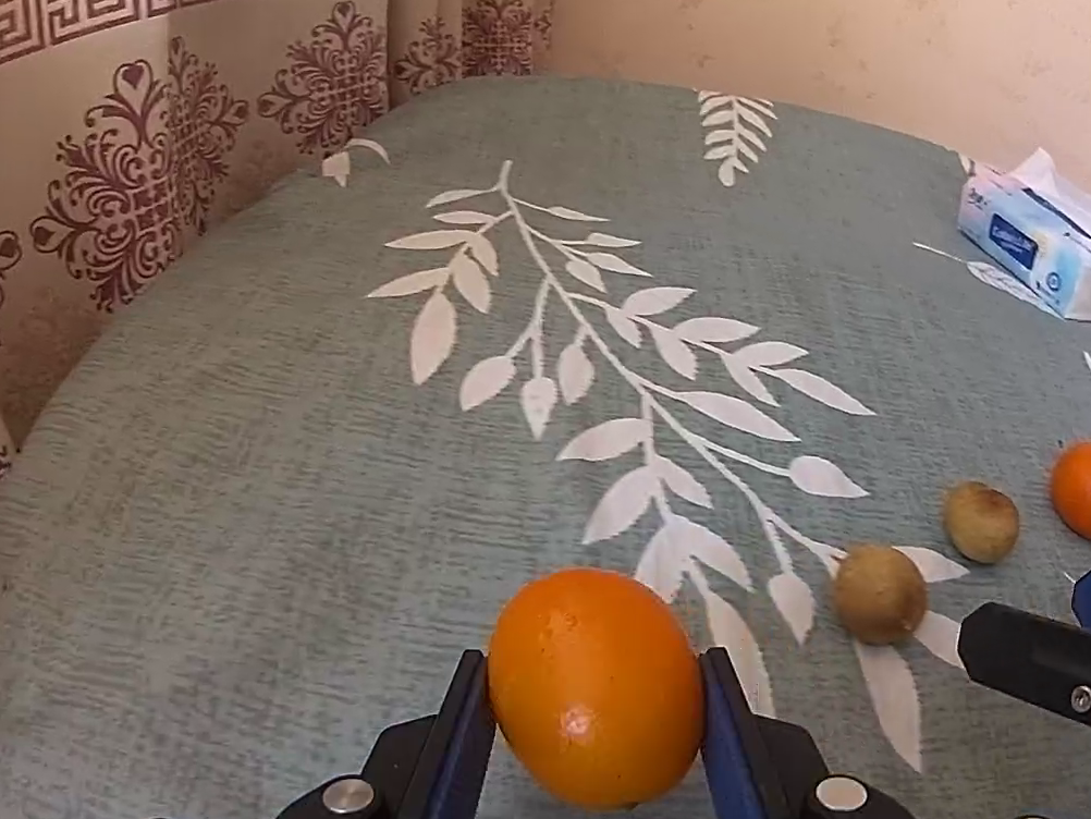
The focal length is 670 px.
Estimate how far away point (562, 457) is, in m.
0.216
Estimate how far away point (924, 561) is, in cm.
20.1
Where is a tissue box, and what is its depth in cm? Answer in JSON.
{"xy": [1021, 228], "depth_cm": 35.4}
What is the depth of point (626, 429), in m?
0.231
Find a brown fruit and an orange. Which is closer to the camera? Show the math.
Brown fruit: pixel (875, 591), depth ≈ 16.6 cm
Orange: pixel (591, 670), depth ≈ 10.2 cm
Compare the depths: 10.2 < 16.6
Answer: orange
